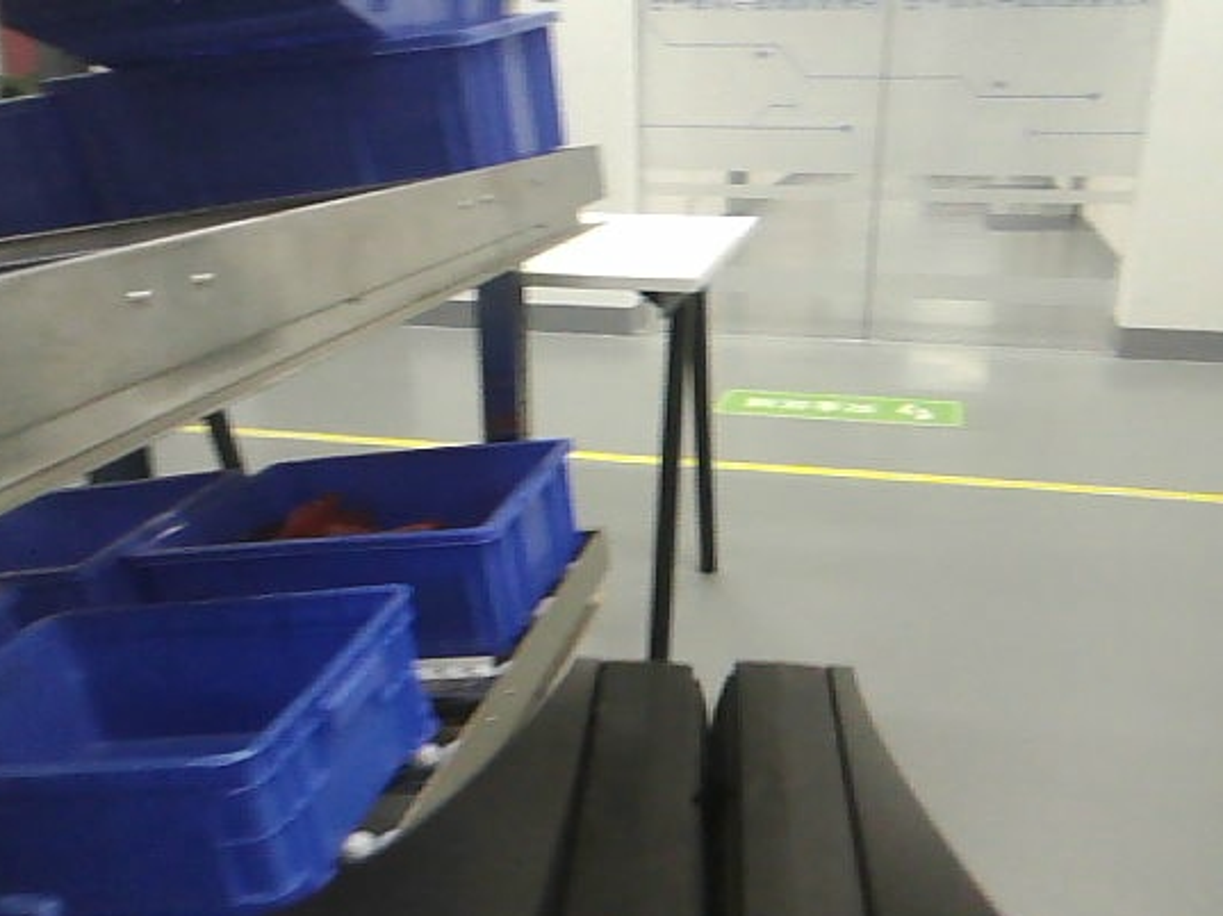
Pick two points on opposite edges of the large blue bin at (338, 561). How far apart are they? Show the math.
Actual size ≈ 53.1 cm
Edges: (140, 577), (576, 542)
Size in the image = sqrt((576 - 140)^2 + (577 - 542)^2) = 437 px
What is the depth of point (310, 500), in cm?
146.7
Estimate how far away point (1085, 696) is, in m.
2.346
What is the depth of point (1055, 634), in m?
2.555
